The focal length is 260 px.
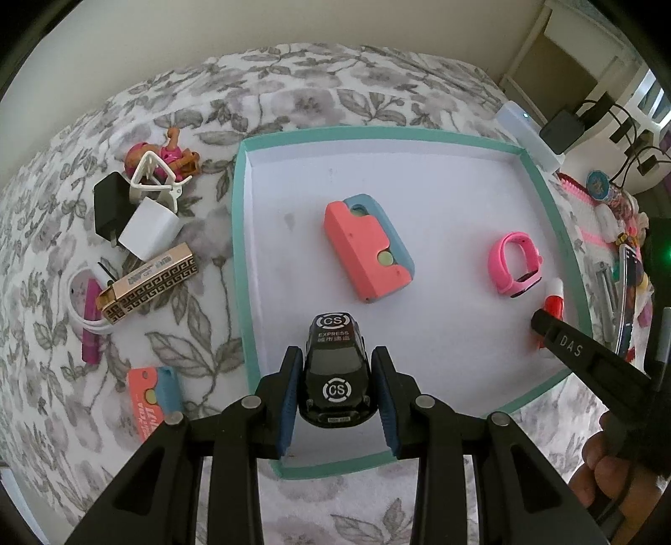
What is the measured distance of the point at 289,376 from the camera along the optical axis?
9.5 cm

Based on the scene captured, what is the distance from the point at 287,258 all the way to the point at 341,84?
0.227 meters

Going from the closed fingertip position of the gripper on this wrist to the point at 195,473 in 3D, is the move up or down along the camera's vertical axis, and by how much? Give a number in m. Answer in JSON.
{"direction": "down", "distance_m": 0.024}

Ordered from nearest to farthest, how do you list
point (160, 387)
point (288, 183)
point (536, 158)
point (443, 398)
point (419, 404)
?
point (419, 404)
point (160, 387)
point (443, 398)
point (288, 183)
point (536, 158)

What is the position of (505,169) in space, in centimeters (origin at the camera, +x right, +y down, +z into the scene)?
(18.7, -13.1, 21.5)

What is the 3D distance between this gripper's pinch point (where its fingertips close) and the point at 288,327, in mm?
43

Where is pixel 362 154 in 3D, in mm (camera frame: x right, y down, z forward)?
(24, -113, 197)

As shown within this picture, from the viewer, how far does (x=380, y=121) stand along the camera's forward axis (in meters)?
0.217

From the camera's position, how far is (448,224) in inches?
7.43

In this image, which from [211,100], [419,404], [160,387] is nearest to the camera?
[419,404]

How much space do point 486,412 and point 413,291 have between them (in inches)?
4.39

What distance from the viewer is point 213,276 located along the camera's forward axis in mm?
168

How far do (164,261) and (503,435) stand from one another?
0.643 ft

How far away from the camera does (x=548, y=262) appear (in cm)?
19.2

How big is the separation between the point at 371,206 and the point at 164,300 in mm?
162

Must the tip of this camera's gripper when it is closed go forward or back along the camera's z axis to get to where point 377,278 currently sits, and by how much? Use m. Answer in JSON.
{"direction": "forward", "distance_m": 0.019}

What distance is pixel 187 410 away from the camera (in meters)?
0.143

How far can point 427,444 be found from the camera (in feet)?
0.199

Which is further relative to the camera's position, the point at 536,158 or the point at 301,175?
the point at 536,158

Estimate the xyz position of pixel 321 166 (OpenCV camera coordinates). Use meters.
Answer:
(-0.010, -0.098, 0.192)

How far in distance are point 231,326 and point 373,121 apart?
0.742 ft

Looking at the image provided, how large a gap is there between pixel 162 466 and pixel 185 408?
4.61 inches

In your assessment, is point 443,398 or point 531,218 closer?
point 443,398

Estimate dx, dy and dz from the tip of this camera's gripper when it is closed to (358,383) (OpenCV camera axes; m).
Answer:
(0.010, 0.003, -0.033)

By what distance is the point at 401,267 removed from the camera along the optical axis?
0.153 metres

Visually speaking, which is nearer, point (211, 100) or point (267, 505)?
point (267, 505)

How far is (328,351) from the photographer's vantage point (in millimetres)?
108
